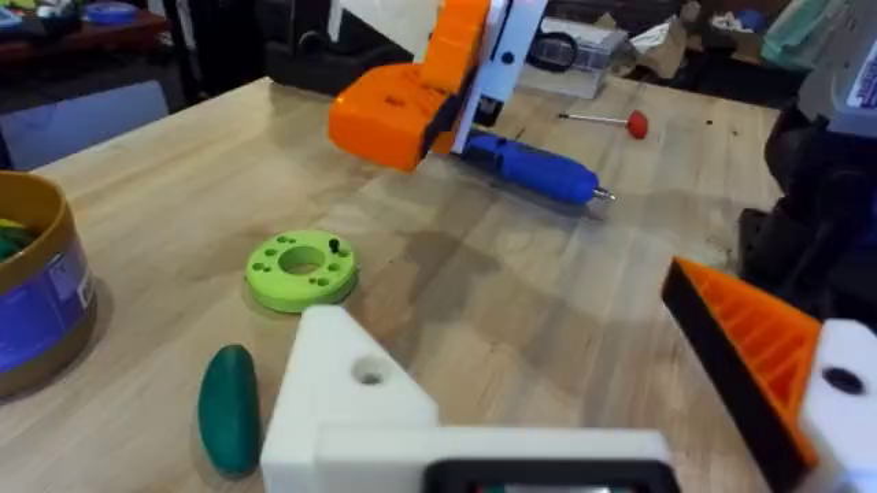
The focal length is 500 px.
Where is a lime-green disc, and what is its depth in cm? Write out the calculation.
Pixel: (303, 262)
Edge pixels: (248, 283), (355, 257)
Span in pixels = sqrt((355 - 248)**2 + (283 - 257)**2) = 110 px
Real span ~ 8.6 cm
Depth = focal length * real span / span in pixels = 500 * 8.6 / 110 = 39.1 cm
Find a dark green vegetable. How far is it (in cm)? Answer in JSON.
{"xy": [229, 426], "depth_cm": 28.2}
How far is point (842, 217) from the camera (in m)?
0.370
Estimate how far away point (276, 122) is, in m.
0.667
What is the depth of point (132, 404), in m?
0.320
